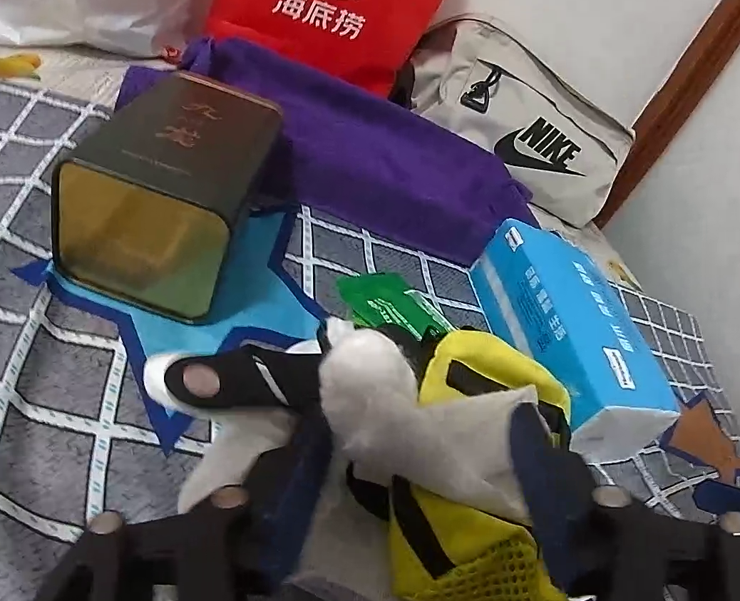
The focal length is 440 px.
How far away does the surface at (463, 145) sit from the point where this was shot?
45.6 cm
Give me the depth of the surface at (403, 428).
10.8 cm
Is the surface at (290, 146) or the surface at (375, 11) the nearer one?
the surface at (290, 146)
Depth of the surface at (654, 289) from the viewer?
64.8 cm
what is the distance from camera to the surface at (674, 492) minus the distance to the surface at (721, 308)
-30.6 cm
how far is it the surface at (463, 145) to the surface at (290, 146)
26.4 cm
